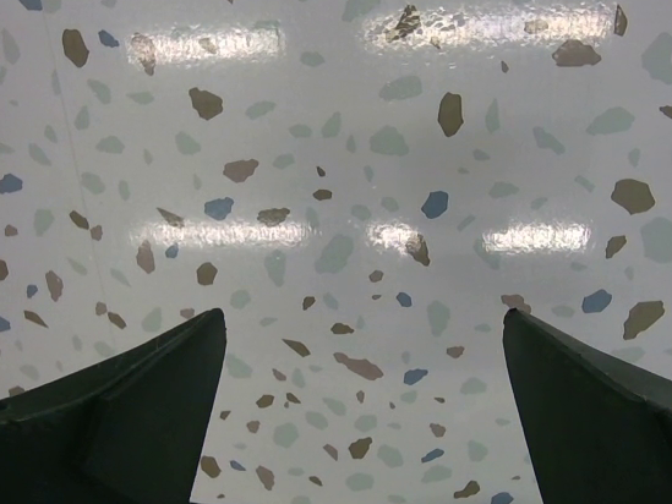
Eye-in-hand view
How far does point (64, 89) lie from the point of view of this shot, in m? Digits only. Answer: 0.276
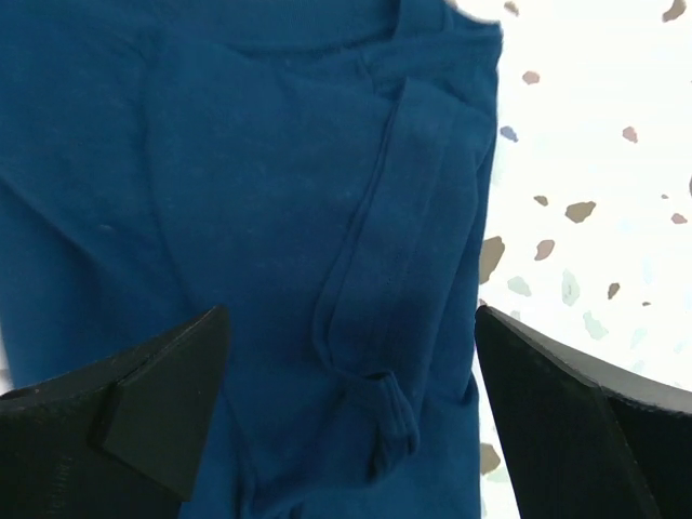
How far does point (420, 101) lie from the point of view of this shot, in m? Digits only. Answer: 0.194
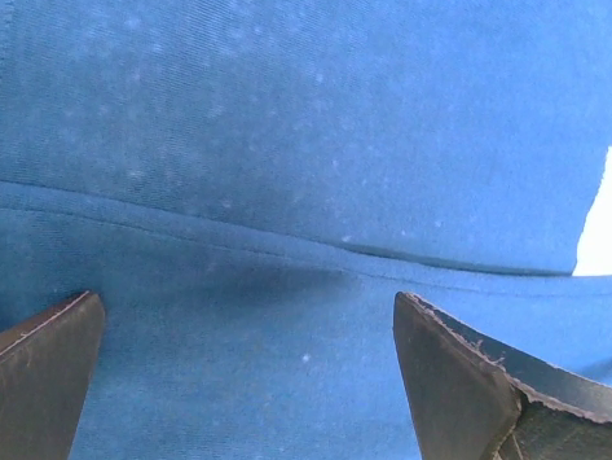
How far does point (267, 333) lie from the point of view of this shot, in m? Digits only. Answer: 0.173
